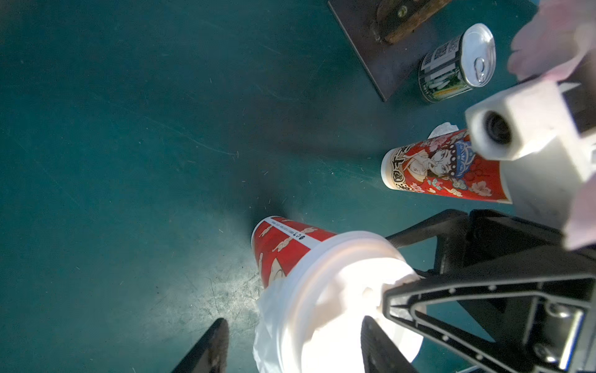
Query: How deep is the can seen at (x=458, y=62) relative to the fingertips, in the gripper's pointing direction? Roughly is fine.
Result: 26 cm
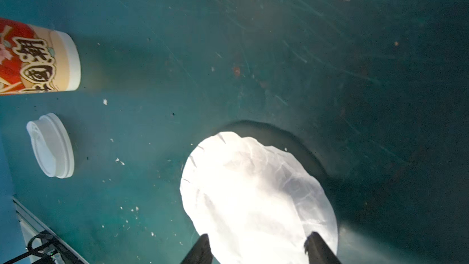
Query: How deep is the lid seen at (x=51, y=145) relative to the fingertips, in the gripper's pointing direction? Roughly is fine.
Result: 16 cm
